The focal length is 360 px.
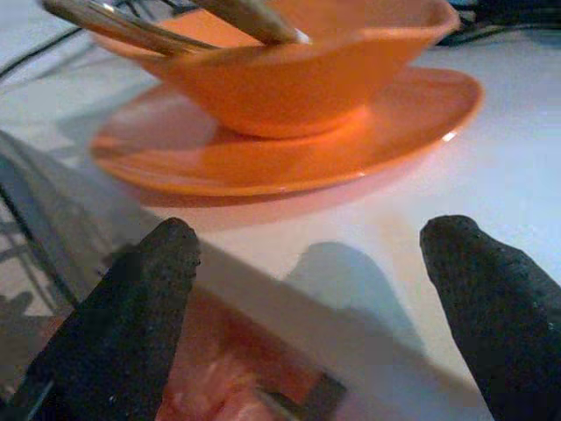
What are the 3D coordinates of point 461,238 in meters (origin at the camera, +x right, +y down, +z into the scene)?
(0.042, 0.007, 0.082)

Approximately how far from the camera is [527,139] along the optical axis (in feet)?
0.61

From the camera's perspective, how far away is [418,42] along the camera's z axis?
0.457ft

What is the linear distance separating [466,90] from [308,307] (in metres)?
0.16

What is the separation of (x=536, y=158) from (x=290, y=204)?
0.12 m

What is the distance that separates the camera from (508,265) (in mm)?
68

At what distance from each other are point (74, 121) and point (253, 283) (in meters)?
0.23

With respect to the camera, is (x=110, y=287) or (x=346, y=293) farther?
(x=346, y=293)

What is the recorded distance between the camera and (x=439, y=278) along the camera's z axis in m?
0.09

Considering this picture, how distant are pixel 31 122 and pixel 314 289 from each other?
0.955ft

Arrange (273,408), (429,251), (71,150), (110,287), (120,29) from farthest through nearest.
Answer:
(71,150)
(273,408)
(120,29)
(429,251)
(110,287)

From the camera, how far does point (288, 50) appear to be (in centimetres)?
12.5

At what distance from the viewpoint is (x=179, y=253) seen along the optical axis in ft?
0.28

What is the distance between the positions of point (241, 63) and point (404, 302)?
0.335ft

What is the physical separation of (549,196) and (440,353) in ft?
0.31

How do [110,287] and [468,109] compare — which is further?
[468,109]

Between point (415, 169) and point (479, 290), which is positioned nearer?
point (479, 290)

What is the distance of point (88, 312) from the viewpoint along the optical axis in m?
0.06

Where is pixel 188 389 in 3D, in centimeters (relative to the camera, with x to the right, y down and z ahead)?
(-4.9, 9.2, 18.0)

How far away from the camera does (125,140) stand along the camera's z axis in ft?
0.64

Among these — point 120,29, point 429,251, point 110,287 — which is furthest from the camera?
point 120,29

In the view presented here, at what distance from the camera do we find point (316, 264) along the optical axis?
0.449ft

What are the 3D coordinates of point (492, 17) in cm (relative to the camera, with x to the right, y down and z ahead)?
(23.3, -21.5, 39.1)
